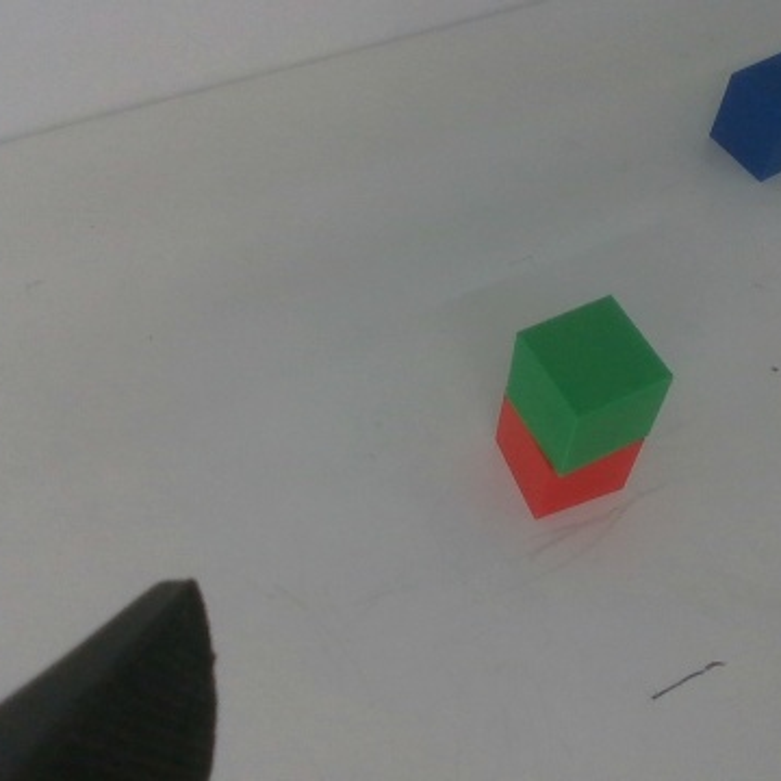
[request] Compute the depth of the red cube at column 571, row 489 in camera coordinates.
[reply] ~0.475 meters
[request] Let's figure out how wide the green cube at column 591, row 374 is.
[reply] ~0.067 meters
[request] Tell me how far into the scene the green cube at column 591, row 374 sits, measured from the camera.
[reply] ~0.407 meters
